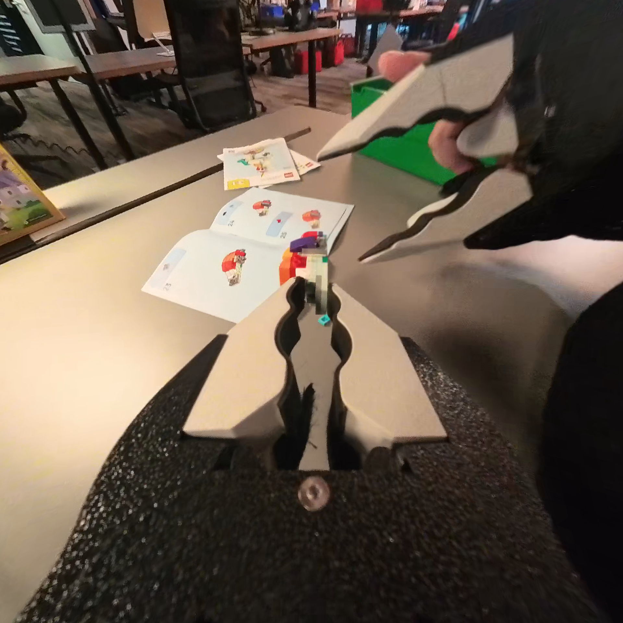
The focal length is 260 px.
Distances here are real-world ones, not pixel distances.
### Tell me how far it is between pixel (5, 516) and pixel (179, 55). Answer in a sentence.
My estimate is 2174 millimeters.

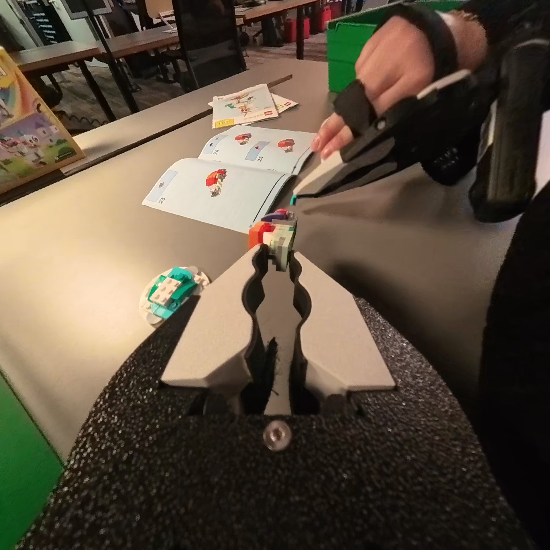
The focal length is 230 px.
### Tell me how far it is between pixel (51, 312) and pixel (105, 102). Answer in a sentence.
My estimate is 2582 millimeters.

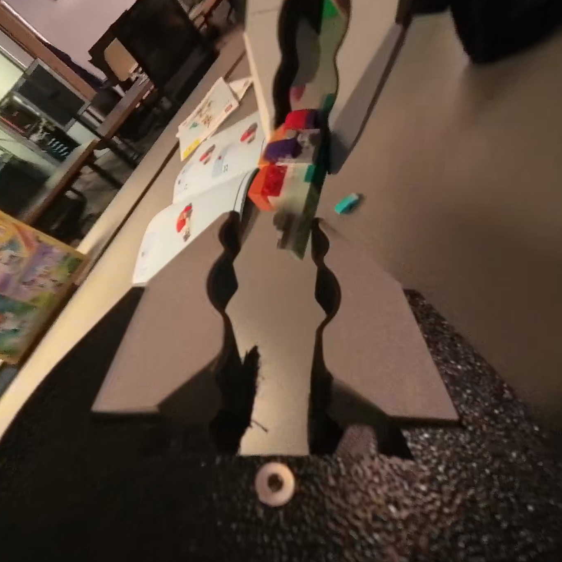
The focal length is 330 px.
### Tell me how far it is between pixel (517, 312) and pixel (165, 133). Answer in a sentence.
My estimate is 731 millimeters.

